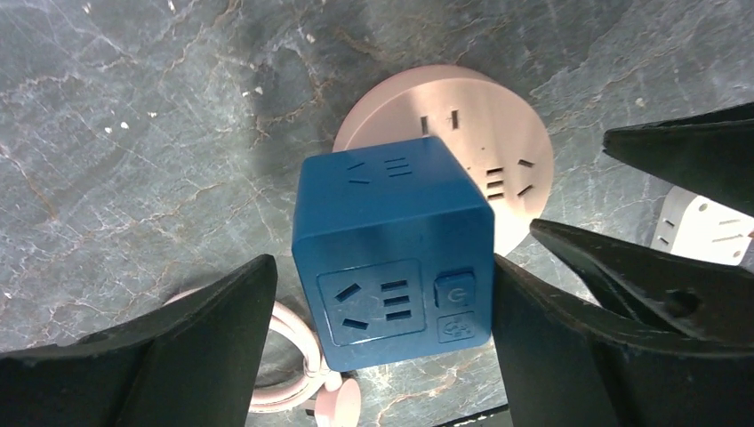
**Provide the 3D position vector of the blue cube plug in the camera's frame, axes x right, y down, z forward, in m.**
(0.003, 0.001, 0.106)

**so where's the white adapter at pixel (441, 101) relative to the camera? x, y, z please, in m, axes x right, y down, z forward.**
(0.023, -0.044, 0.150)

